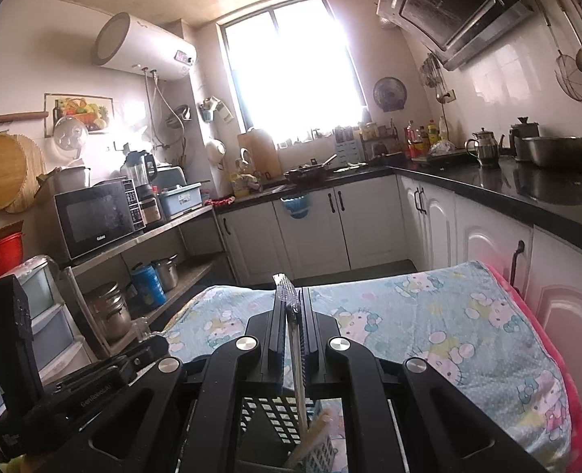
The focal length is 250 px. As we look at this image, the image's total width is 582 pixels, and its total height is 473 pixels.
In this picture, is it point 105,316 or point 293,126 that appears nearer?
point 105,316

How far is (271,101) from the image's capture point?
208.5 centimetres

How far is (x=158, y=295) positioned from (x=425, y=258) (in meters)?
1.37

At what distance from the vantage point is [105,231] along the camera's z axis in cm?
85.0

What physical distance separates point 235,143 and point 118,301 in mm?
1712

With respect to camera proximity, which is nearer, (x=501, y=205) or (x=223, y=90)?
(x=501, y=205)

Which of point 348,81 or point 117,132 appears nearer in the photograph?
point 117,132

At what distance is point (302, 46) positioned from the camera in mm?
1857

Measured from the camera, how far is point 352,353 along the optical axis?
0.07m

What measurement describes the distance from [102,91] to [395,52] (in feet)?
7.70

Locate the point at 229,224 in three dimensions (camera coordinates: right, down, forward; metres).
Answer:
(-0.447, -0.089, 1.761)

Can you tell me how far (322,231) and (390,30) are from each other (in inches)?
76.74

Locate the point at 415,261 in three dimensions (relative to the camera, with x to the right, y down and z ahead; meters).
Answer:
(0.774, 0.156, 1.403)

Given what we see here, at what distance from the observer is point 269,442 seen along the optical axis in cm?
18.2

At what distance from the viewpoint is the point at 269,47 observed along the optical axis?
1918 millimetres

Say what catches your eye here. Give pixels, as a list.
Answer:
- black counter (537, 194)

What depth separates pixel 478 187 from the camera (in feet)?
1.47

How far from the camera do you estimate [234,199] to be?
1773 millimetres
